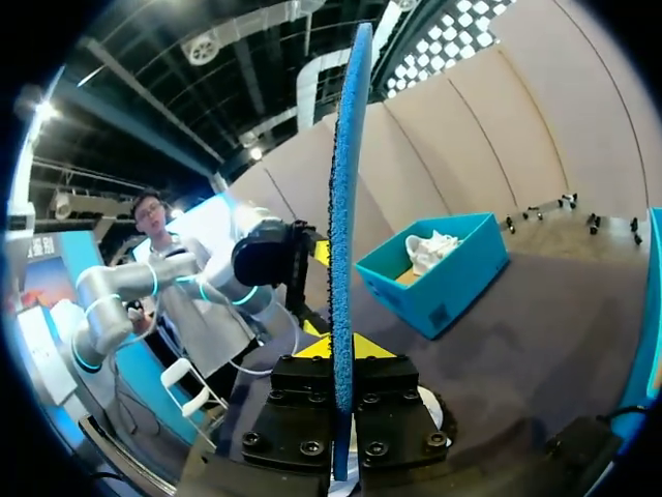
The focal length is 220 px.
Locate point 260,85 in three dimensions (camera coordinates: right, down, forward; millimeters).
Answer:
(-1962, -3887, 3594)

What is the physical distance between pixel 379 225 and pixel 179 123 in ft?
15.845

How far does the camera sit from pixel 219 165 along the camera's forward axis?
524.8cm

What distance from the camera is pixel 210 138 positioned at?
426.4 centimetres

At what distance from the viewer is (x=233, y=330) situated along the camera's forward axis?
2.939 ft

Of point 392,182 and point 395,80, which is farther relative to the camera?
point 395,80

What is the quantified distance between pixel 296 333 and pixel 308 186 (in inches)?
54.06

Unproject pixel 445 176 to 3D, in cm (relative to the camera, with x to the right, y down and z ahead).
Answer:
(105.5, -82.9, 203.4)

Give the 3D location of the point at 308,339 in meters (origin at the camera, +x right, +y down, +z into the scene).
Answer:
(-0.132, 0.301, 0.733)

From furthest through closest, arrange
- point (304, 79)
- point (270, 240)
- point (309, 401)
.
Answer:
point (304, 79) → point (270, 240) → point (309, 401)

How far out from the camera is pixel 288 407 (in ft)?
0.201

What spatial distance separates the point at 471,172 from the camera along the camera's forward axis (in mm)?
1920

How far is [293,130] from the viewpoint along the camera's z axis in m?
5.506

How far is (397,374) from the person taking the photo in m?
0.072

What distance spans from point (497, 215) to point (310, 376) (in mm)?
2641

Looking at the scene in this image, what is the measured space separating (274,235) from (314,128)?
1.786 metres

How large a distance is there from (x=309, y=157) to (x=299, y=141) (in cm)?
19.4

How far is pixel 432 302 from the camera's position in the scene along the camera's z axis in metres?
0.399

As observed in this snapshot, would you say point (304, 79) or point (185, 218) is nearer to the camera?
point (185, 218)

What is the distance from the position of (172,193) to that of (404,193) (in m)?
6.296

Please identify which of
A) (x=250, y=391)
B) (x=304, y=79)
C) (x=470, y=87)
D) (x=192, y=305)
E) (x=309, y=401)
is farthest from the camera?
(x=304, y=79)

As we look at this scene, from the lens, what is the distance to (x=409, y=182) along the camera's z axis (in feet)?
6.471

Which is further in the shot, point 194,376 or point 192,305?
point 194,376
